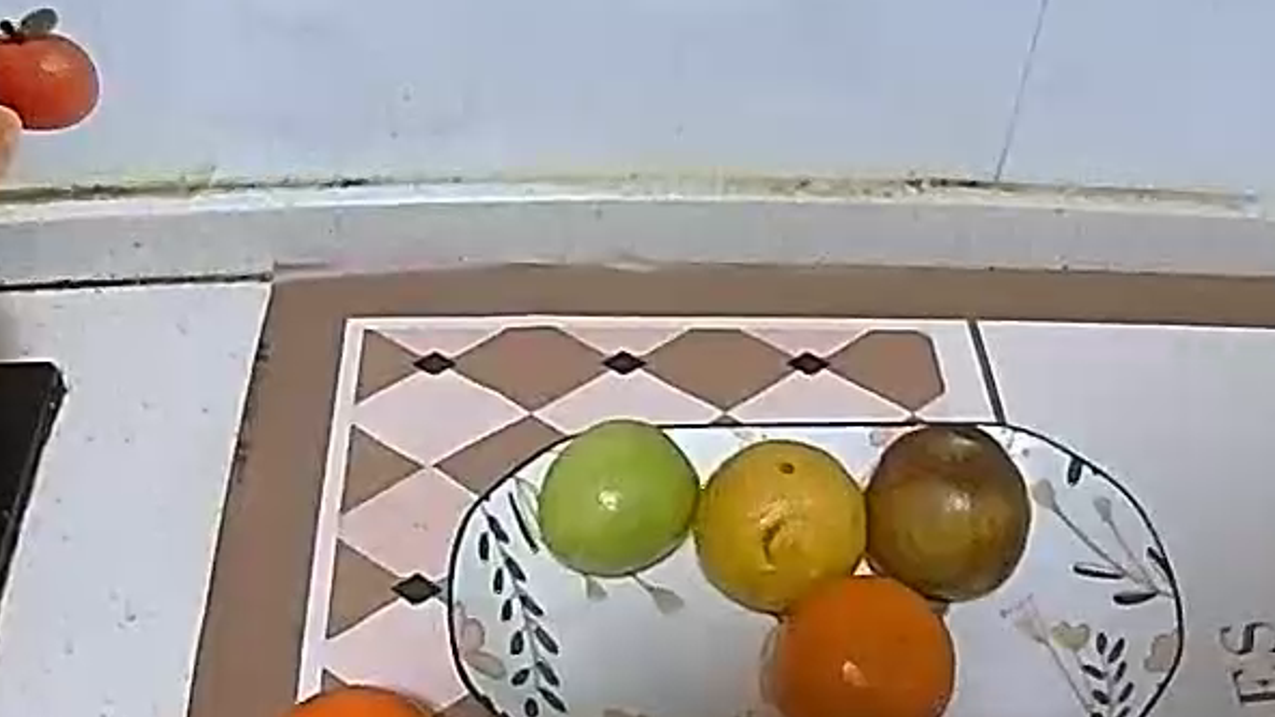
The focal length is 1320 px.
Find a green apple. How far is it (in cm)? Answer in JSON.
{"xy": [617, 498], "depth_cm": 46.4}
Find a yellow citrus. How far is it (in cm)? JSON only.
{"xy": [782, 524], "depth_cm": 44.5}
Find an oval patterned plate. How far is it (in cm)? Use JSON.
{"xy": [1112, 584], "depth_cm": 48.4}
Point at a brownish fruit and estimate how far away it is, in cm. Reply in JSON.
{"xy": [950, 509], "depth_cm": 45.4}
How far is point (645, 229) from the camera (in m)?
0.60
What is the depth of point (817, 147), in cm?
58.1
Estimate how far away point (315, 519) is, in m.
0.52
